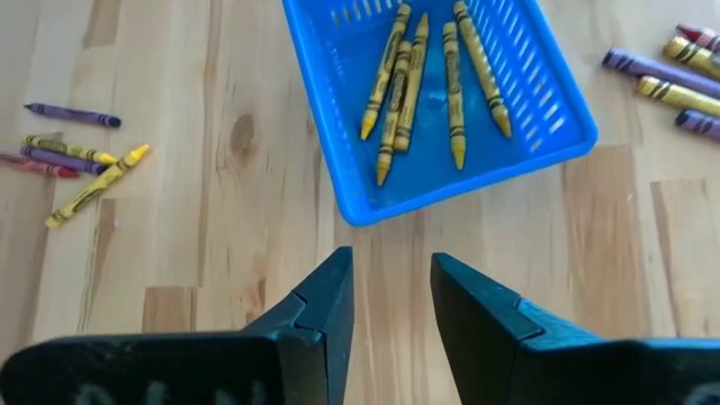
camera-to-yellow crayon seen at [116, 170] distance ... 258 mm
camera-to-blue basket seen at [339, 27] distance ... 238 mm
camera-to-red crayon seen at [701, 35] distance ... 195 mm
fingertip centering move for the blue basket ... left: 29 mm; up: 80 mm
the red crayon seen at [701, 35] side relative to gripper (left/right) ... right
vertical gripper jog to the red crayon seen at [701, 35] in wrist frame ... up: 72 mm
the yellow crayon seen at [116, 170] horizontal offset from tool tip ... left: 190 mm
